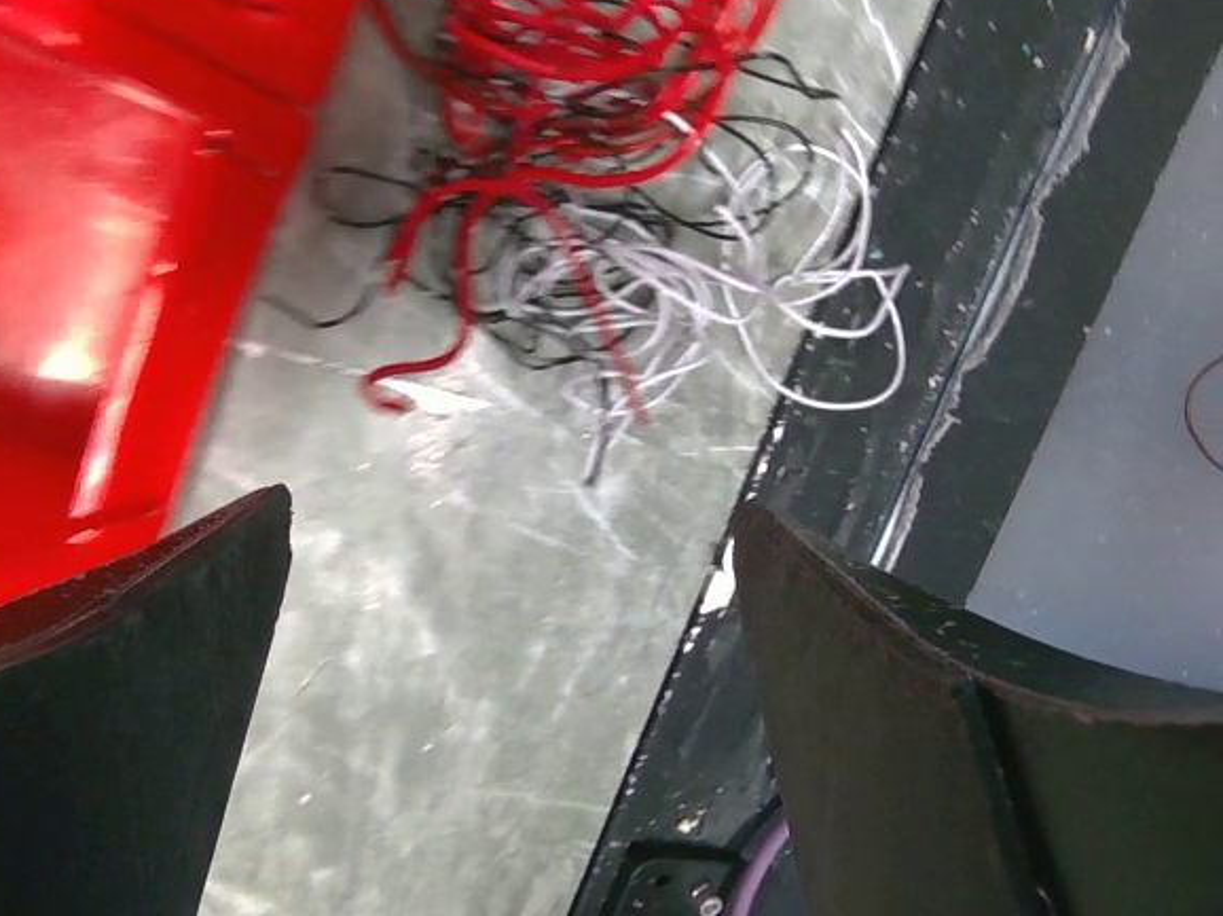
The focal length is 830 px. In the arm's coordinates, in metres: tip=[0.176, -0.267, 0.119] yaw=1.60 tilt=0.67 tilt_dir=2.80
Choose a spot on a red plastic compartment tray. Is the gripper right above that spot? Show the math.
Red plastic compartment tray: at (77, 187)
Spot straight below the gripper: (425, 381)
Offset right in the picture ≈ -0.087 m
Offset up in the picture ≈ 0.057 m
Picture right, in the arm's axes = (cos(yaw), sin(yaw)) = (cos(1.60), sin(1.60)) = (-0.029, 1.000)
Picture up, in the arm's axes = (-sin(yaw), cos(yaw)) = (-1.000, -0.029)
Move = offset right × picture right + offset up × picture up = -0.087 × (-0.029, 1.000) + 0.057 × (-1.000, -0.029) = (-0.054, -0.089) m
Target = tip + move = (0.176, -0.267) + (-0.054, -0.089) = (0.122, -0.356) m
Distance to move = √((-0.054)² + (-0.089)²) = 0.104 m
Lined up (within 0.02 m)? 0.104 ≥ 0.02, so no
